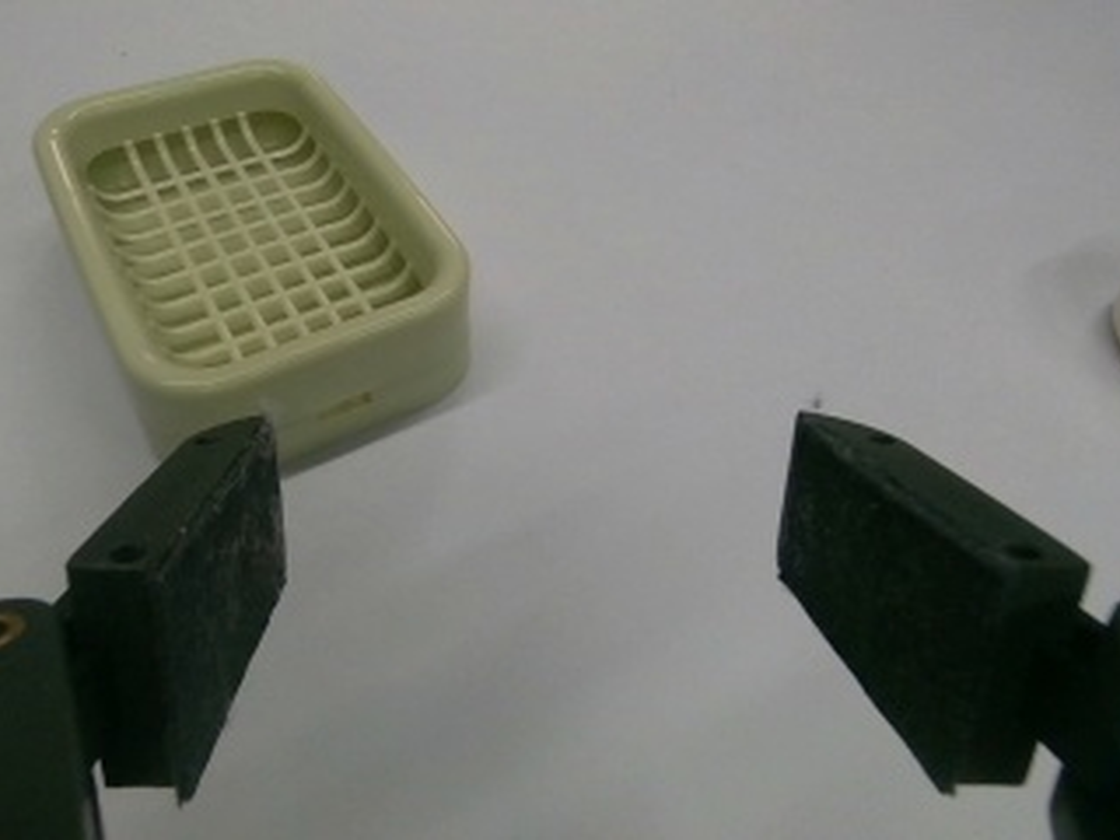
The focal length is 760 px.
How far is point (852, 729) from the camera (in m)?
0.15
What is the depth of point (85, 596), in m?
0.07
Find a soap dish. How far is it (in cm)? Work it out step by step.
Position in the image: (257, 246)
Edge pixels: (103, 320), (416, 188)
Apparent size = sqrt((416 - 103)**2 + (320 - 188)**2) = 340 px
Actual size ~ 8.3 cm
Distance = focal length * actual size / apparent size = 760 * 8.3 / 340 = 18.6 cm
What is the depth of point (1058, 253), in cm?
25.0
